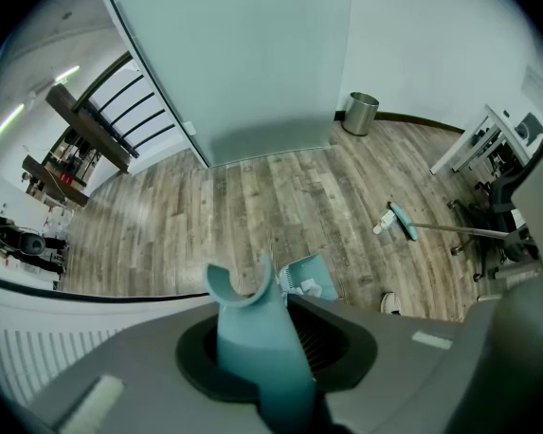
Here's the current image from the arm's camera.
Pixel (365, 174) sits 82 centimeters from the camera.
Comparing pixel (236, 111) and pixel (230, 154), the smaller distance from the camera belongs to pixel (236, 111).
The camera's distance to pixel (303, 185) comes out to 84 centimeters.
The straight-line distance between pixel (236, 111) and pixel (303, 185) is 56 centimeters.
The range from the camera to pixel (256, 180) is 89 centimeters.
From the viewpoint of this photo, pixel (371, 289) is 56 centimeters away.
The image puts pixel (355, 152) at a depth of 91 centimeters.
